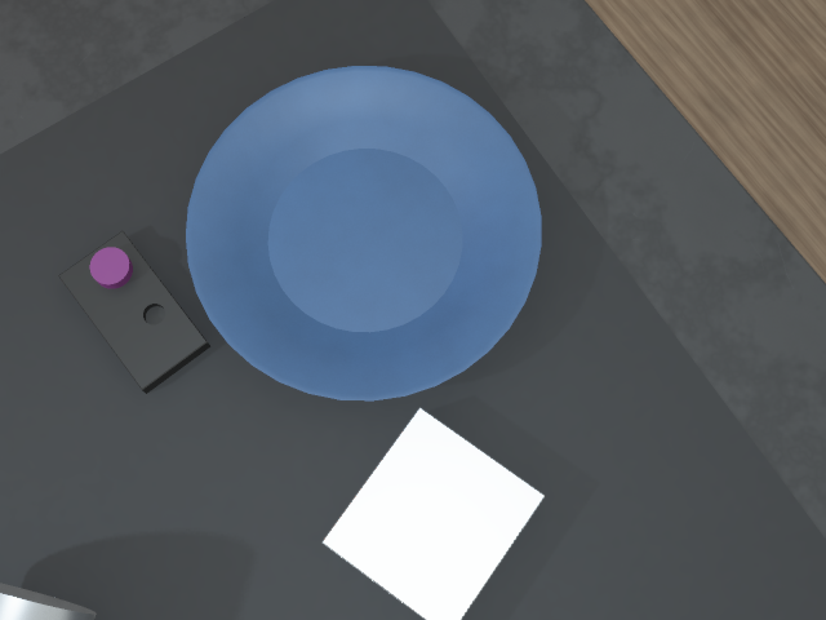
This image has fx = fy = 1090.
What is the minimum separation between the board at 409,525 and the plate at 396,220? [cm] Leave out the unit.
0.8
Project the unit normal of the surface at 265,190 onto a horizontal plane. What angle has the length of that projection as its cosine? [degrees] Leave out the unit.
65
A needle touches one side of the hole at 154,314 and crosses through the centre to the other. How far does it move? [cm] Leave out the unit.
1.1
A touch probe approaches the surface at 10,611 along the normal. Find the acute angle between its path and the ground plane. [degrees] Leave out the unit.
76
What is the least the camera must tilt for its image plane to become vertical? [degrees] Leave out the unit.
74
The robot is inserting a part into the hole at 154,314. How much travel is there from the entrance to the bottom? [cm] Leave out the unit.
0.5
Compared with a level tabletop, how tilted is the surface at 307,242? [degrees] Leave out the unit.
0
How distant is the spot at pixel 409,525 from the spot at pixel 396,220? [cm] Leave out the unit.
15.1
